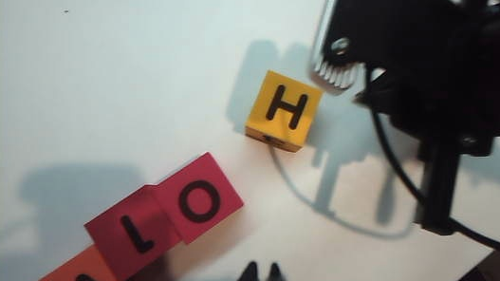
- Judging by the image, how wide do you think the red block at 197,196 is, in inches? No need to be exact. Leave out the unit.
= 2
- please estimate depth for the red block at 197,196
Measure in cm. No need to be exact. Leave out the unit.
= 33
